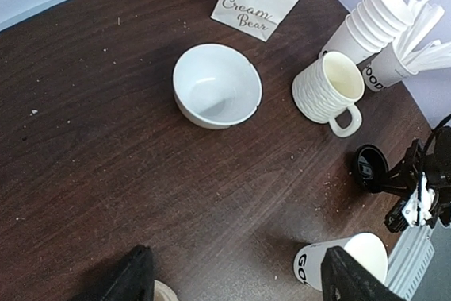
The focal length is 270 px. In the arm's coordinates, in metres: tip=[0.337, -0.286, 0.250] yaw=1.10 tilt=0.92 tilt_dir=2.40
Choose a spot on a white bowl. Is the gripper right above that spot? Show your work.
White bowl: pixel (217, 86)
Going straight down, the gripper lands at: (172, 246)
Gap right in the picture ~ 0.043 m
Gap up in the picture ~ 0.222 m
Picture right, in the arm's axes = (cos(yaw), sin(yaw)) = (cos(1.10), sin(1.10)) = (0.454, 0.891)
Picture up, in the arm's axes = (-sin(yaw), cos(yaw)) = (-0.891, 0.454)
Move = gap right * picture right + gap up * picture up = 0.043 * (0.454, 0.891) + 0.222 * (-0.891, 0.454) = (-0.178, 0.139) m
Target = tip + move = (0.337, -0.286) + (-0.178, 0.139) = (0.159, -0.147) m
Length of the move = sqrt((-0.178)**2 + 0.139**2) = 0.226 m
Lined up (within 0.02 m)? 0.226 >= 0.02, so no
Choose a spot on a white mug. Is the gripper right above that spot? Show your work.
White mug: pixel (328, 87)
Going straight down, the gripper lands at: (172, 246)
Gap right in the picture ~ 0.196 m
Gap up in the picture ~ 0.220 m
Picture right, in the arm's axes = (cos(yaw), sin(yaw)) = (cos(1.10), sin(1.10)) = (0.454, 0.891)
Picture up, in the arm's axes = (-sin(yaw), cos(yaw)) = (-0.891, 0.454)
Move = gap right * picture right + gap up * picture up = 0.196 * (0.454, 0.891) + 0.220 * (-0.891, 0.454) = (-0.107, 0.275) m
Target = tip + move = (0.337, -0.286) + (-0.107, 0.275) = (0.230, -0.011) m
Length of the move = sqrt((-0.107)**2 + 0.275**2) = 0.295 m
Lined up (within 0.02 m)? 0.295 >= 0.02, so no
